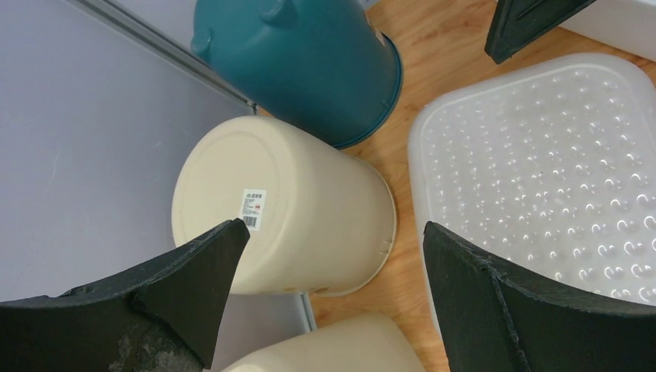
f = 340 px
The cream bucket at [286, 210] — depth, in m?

0.328 m

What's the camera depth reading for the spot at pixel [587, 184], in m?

0.290 m

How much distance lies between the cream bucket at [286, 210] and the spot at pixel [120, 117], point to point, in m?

0.322 m

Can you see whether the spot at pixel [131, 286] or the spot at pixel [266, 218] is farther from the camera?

the spot at pixel [266, 218]

